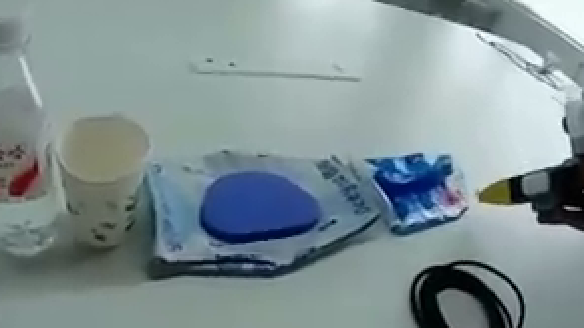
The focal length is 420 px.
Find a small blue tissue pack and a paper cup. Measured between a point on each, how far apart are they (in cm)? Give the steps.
Small blue tissue pack: at (420, 187), depth ≈ 43.6 cm
Paper cup: at (106, 150), depth ≈ 28.6 cm
Gap across the image ≈ 29.0 cm
Depth gap = 43.6 − 28.6 = 15.0 cm
Distance = √(gap across the image² + depth gap²) = √(29.0² + 15.0²) = 32.6 cm
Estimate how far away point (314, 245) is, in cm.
34.6
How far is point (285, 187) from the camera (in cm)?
38.9
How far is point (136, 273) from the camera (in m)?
0.29
